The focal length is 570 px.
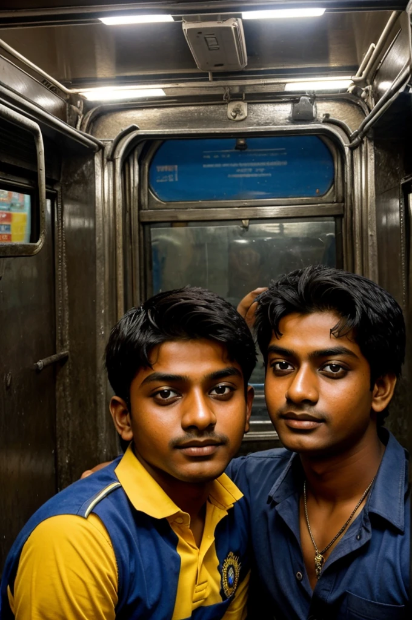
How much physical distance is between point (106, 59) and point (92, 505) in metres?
2.71

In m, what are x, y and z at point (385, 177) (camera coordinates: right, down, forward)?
(1.03, -0.76, 3.26)

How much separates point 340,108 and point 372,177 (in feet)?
2.08

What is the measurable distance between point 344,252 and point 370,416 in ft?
7.06

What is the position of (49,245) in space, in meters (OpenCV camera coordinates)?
(-1.01, -0.42, 3.69)

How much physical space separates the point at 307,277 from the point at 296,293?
67 mm

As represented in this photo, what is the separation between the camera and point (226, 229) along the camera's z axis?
392 cm

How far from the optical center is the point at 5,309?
10.0 feet

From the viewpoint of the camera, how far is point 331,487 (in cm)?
178

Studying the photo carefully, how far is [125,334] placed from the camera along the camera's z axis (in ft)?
5.61

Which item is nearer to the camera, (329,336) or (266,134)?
(329,336)

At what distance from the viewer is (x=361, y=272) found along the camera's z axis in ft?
11.6

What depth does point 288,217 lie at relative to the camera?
12.5 ft

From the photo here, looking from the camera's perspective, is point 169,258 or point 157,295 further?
point 169,258

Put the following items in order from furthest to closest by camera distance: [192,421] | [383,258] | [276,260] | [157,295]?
[276,260]
[383,258]
[157,295]
[192,421]

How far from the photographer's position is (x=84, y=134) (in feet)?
11.4

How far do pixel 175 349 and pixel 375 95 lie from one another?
254 cm

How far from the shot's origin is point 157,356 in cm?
162

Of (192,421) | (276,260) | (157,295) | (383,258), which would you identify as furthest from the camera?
(276,260)

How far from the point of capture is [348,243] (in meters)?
3.72

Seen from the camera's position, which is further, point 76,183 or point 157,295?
point 76,183

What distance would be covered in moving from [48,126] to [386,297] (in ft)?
6.78

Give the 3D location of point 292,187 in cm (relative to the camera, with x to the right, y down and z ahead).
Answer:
(59, -83, 388)
